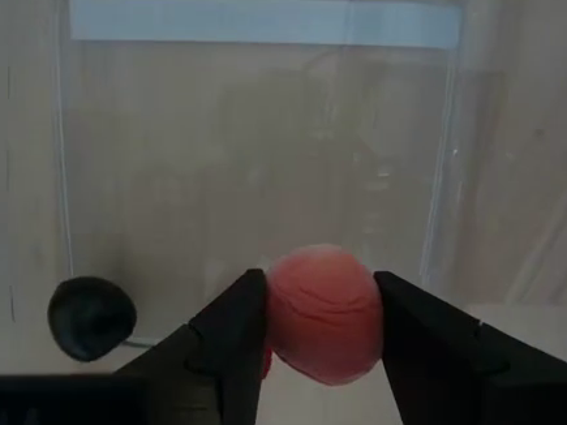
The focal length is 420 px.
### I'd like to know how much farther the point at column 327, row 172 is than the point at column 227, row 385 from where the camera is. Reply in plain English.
73mm.

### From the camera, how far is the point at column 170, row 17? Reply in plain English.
Estimated at 125mm.

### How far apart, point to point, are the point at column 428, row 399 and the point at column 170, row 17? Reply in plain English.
approx 120mm

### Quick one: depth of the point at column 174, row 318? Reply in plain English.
Around 145mm.

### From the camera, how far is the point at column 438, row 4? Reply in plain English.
Somewhere near 128mm.

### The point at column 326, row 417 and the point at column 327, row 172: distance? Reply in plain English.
About 92mm, straight-line.

